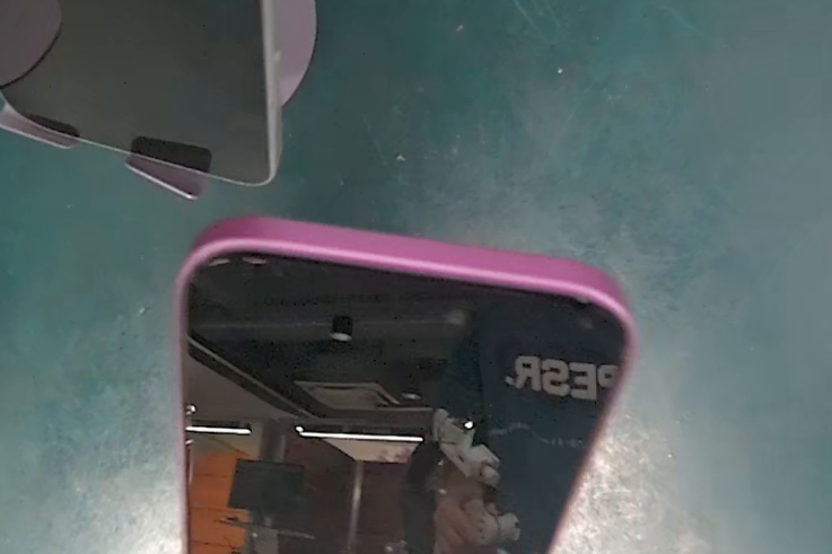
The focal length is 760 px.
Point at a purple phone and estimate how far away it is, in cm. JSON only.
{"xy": [402, 377], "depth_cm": 12.0}
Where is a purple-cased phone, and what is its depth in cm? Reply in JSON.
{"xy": [260, 236], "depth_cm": 10.9}
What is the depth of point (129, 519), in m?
0.252
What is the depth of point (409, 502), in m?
0.136
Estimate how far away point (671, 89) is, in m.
0.239
